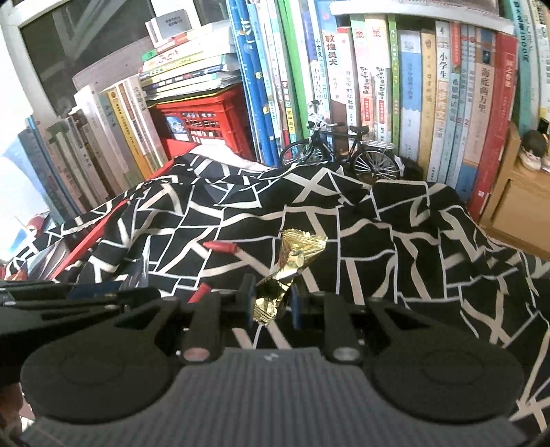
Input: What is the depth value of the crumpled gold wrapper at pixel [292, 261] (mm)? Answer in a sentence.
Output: The crumpled gold wrapper at pixel [292, 261] has a depth from the camera of 143 millimetres.
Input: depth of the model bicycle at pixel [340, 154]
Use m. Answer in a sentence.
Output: The distance from the camera to the model bicycle at pixel [340, 154] is 0.335 metres.
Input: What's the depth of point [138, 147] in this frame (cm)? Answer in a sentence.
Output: In camera coordinates, point [138, 147] has a depth of 44.8 centimetres.
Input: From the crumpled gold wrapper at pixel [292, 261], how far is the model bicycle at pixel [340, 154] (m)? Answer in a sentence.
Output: The crumpled gold wrapper at pixel [292, 261] and the model bicycle at pixel [340, 154] are 0.236 metres apart.
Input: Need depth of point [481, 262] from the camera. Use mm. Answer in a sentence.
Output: The distance between the lens and point [481, 262] is 200 millimetres.
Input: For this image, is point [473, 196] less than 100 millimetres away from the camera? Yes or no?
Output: no
